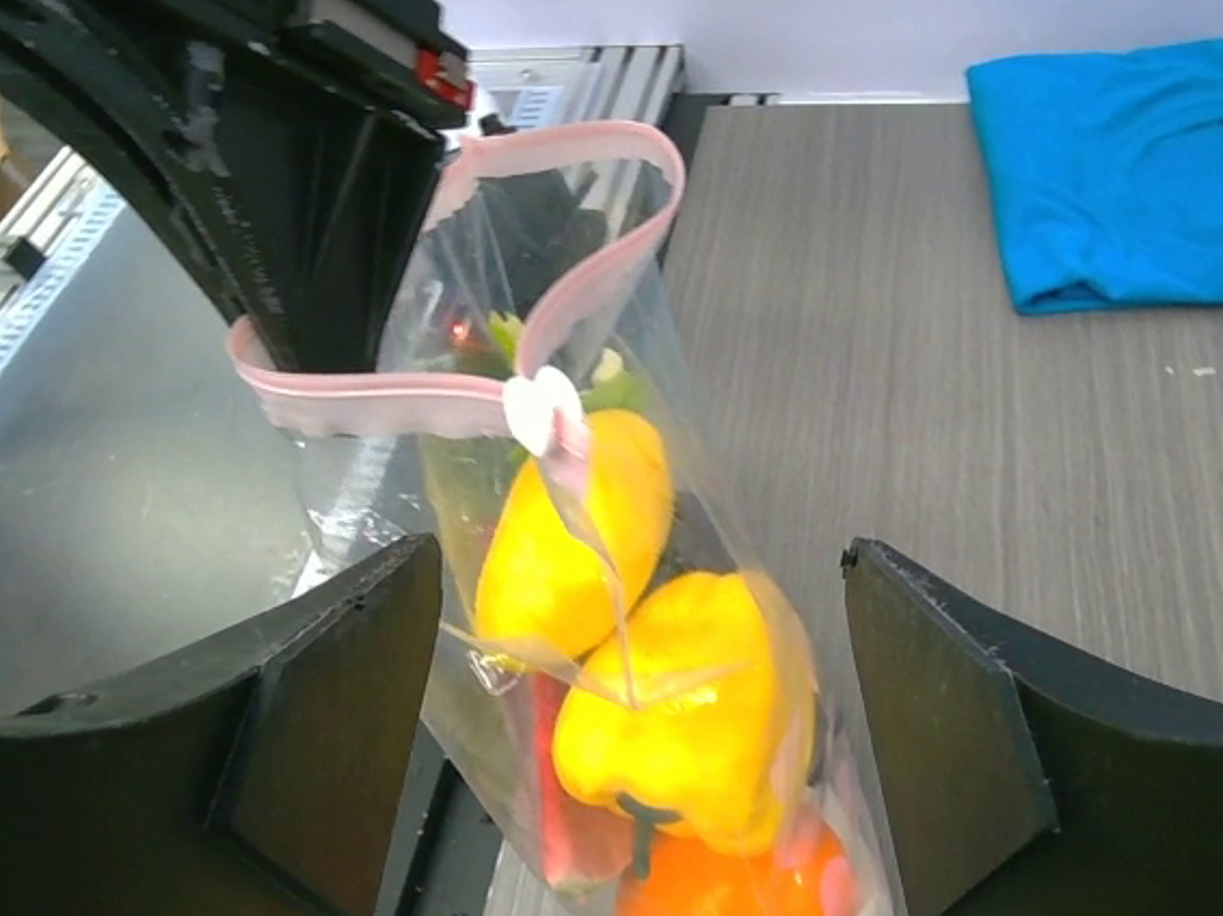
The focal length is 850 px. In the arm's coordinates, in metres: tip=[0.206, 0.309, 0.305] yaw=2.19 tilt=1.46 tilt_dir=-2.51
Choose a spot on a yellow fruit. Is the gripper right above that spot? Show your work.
Yellow fruit: pixel (547, 599)
Spot straight below the gripper: (697, 740)
Error right in the picture ≈ -0.037 m
Error up in the picture ≈ 0.030 m
Picture right, in the arm's axes = (cos(yaw), sin(yaw)) = (cos(2.19), sin(2.19)) = (-0.580, 0.814)
Picture up, in the arm's axes = (-sin(yaw), cos(yaw)) = (-0.814, -0.580)
Move = error right × picture right + error up × picture up = -0.037 × (-0.580, 0.814) + 0.030 × (-0.814, -0.580) = (-0.003, -0.048) m
New position = tip + move = (0.206, 0.309) + (-0.003, -0.048) = (0.203, 0.261) m
Length of the move = √((-0.003)² + (-0.048)²) = 0.048 m
Lined up (within 0.02 m)? 0.048 ≥ 0.02, so no
